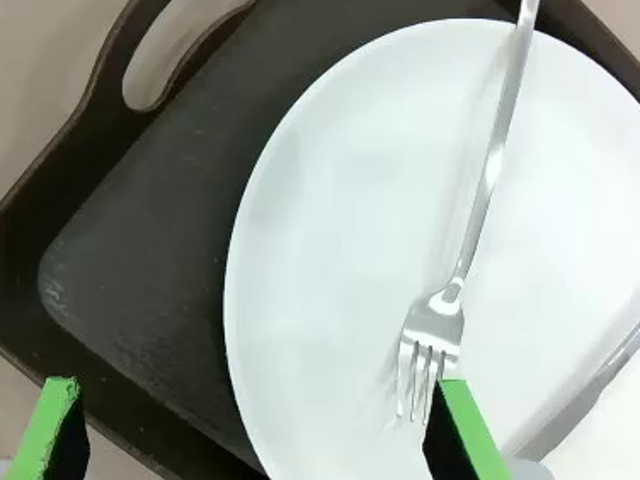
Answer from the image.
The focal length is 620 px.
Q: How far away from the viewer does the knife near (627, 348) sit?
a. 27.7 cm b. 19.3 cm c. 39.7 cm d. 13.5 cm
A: a
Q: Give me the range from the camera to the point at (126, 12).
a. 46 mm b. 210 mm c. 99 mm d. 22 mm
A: b
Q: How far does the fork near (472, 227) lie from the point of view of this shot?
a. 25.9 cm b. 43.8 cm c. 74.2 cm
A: a
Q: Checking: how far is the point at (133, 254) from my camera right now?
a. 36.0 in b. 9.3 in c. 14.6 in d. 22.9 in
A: b
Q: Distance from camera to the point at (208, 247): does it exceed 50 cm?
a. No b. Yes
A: a
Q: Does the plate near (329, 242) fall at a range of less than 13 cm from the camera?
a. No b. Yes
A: a
